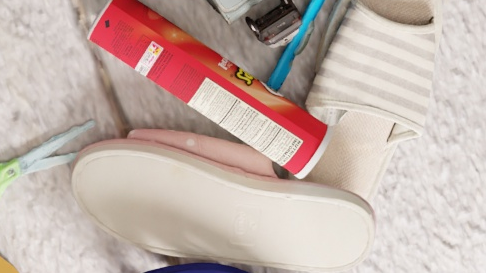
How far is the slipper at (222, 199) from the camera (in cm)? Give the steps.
Edges: (72, 177), (368, 250)
Actual size across the line of sight ≈ 27.1 cm
Apparent size = sqrt((368 - 72)^2 + (250 - 177)^2) = 305 px
Focal length ≈ 920 px
Depth = focal length * actual size / apparent size = 920 * 27.1 / 305 = 81.7 cm
